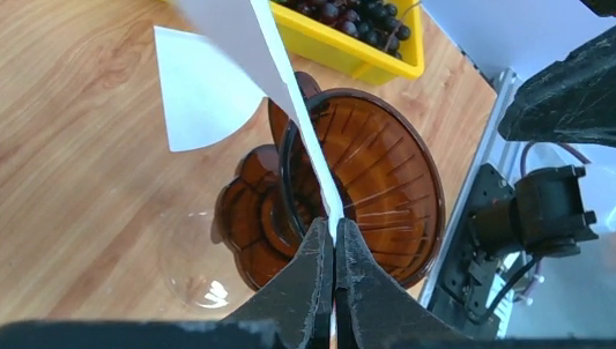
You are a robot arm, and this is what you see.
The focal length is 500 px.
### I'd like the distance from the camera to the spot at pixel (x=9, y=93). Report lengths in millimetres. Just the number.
370

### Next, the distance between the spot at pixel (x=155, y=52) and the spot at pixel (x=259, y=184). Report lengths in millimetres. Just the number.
232

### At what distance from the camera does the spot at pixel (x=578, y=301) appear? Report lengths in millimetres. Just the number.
679

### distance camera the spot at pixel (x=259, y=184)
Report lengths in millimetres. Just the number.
272

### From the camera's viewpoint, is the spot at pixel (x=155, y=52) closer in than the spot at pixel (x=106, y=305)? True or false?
False.

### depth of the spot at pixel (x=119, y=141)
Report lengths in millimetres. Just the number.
403

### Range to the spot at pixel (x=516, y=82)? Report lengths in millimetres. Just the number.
773

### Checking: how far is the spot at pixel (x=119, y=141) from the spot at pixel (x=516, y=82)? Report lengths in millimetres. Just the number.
617

